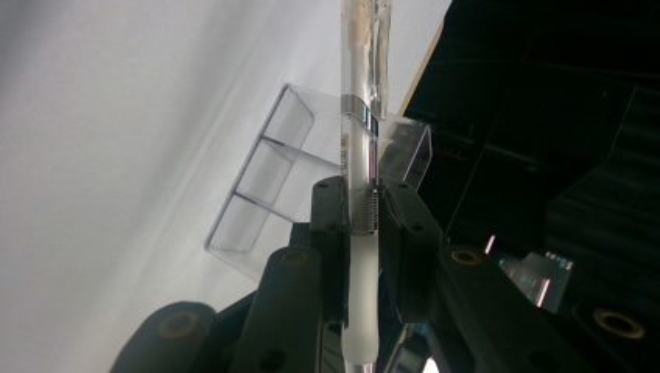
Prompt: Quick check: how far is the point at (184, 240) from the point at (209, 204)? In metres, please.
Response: That's roughly 0.025 metres.

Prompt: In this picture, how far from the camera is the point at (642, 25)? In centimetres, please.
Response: Maybe 153.9 centimetres.

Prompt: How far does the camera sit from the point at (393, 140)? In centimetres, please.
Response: Approximately 19.4 centimetres.

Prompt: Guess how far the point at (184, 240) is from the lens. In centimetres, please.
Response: That's 20.0 centimetres.

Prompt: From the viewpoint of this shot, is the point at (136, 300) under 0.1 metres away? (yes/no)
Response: No.

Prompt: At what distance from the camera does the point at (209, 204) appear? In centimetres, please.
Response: 20.7 centimetres.

